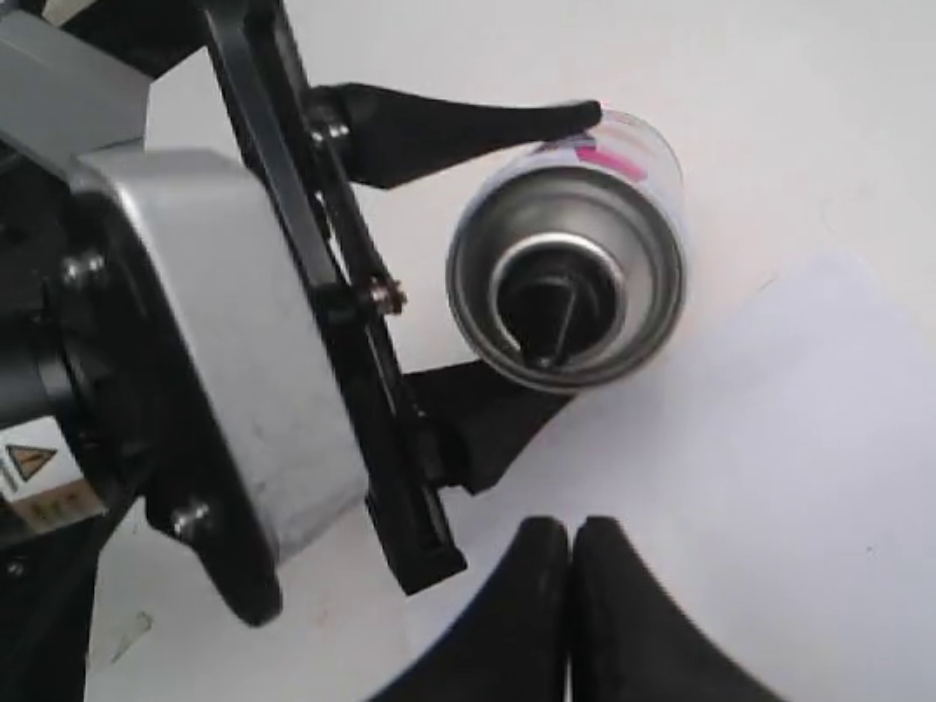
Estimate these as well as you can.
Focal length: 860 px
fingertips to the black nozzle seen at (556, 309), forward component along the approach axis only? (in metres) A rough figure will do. About 0.10 m, forward only.
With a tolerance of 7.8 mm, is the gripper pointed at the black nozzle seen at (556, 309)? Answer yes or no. No
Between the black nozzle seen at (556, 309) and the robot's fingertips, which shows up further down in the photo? The robot's fingertips are further down in the photo.
